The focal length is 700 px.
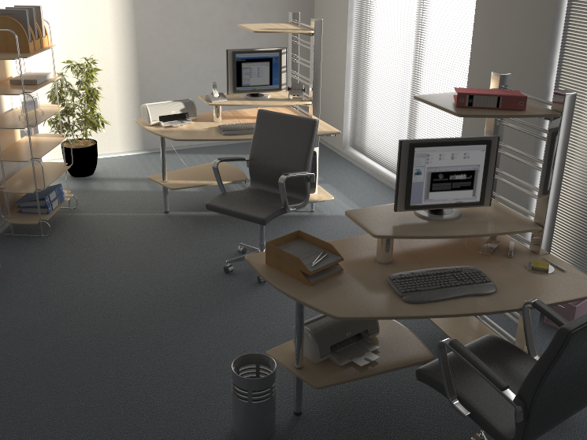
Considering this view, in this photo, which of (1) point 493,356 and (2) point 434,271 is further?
(2) point 434,271

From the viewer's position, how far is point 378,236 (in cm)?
337

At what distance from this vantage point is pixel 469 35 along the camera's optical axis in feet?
17.3

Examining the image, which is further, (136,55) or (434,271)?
(136,55)

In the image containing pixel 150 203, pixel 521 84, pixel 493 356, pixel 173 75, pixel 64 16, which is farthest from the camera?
pixel 173 75

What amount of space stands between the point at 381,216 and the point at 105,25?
4.34 m

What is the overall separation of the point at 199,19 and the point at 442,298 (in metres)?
4.92

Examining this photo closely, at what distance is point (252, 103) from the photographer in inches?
227

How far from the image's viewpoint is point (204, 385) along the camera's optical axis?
3724mm

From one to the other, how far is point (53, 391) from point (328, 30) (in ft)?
16.2

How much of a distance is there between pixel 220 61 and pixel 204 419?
15.5 feet

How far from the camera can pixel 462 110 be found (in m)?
3.27

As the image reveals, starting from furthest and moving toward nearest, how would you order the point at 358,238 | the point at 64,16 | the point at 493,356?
the point at 64,16
the point at 358,238
the point at 493,356

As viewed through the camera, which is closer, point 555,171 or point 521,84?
point 555,171

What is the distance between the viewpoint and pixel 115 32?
22.4 ft

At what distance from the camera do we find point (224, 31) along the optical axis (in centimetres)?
724

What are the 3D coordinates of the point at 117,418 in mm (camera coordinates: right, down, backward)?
(-866, 978, -3469)

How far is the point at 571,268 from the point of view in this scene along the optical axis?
343cm

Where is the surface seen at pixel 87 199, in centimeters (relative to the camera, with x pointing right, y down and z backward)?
(-181, -18, -613)

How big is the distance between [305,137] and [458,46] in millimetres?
1580

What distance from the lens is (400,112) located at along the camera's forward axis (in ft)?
20.7

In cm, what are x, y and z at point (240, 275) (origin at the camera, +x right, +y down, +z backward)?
(-37, 39, -486)

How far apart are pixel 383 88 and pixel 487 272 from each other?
3.52 m
